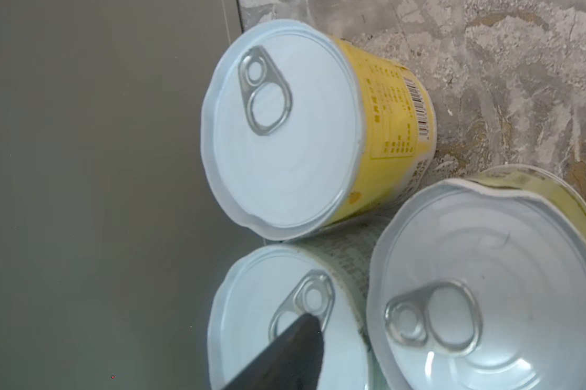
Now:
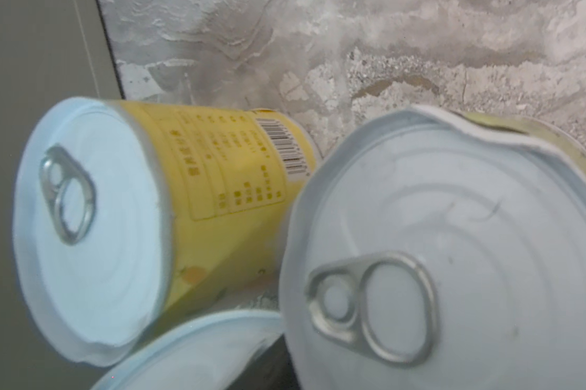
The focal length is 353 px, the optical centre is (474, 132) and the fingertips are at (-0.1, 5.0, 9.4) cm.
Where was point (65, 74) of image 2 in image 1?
out of view
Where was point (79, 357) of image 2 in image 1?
[241, 222]
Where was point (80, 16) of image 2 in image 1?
out of view
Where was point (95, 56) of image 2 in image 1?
out of view
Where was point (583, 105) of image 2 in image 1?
out of view
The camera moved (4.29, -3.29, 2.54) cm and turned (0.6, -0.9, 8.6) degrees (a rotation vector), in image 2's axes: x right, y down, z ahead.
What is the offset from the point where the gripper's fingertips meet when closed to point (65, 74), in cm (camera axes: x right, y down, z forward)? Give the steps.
Match in image 1: out of view, so can't triangulate
Depth ≈ 18.0 cm
Right of the camera ≈ -20.9 cm
Down from the camera ≈ -2.8 cm
From the fingertips = (right, down, depth) − fingertips = (-20.9, -2.8, 18.0) − (-0.1, 5.0, 9.4) = (-20.8, -7.8, 8.6) cm
Between the fingers? no
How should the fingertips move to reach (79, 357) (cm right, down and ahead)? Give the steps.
Match in image 1: (241, 222)
Lens distortion: small
Corrected for the turn = (241, 222) rotated by (-0.6, 0.9, -8.6) degrees = (264, 258)
Disparity in x = 264 − 79 = 185 px
Pixels from centre = 264 − 474 = -210 px
Depth = (focal length × move right − pixels from centre × move ahead) / disparity = (353 × 4.29 − (-210) × 2.54) / 185 = (1514.37 − (-533.4)) / 185 = 2047.77 / 185 = 11.1 cm
Right of the camera ≈ -12.4 cm
Down from the camera ≈ 6.7 cm
From the fingertips = (right, down, depth) − fingertips = (-12.4, 6.7, 11.1) − (-0.1, 5.0, 9.4) = (-12.3, 1.7, 1.7) cm
Between the fingers? no
